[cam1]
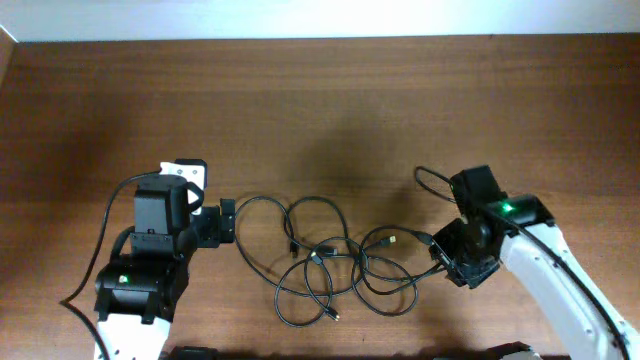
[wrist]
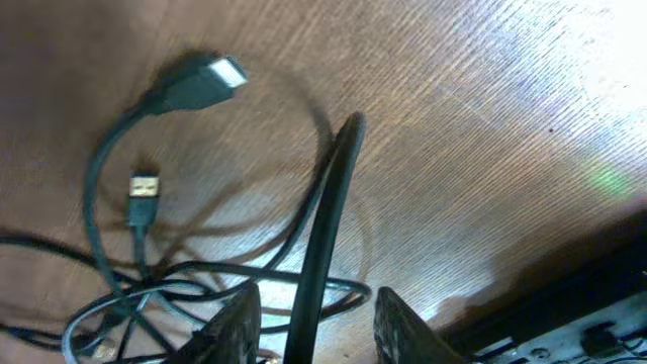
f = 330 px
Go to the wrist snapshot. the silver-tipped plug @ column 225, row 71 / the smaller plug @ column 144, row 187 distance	3.4 inches.
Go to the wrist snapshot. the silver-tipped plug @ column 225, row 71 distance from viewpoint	5.4 inches.
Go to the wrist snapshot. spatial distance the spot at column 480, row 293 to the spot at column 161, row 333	9.5 inches.
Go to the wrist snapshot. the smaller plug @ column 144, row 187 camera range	7.1 inches.
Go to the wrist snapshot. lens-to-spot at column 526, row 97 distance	5.5 inches.
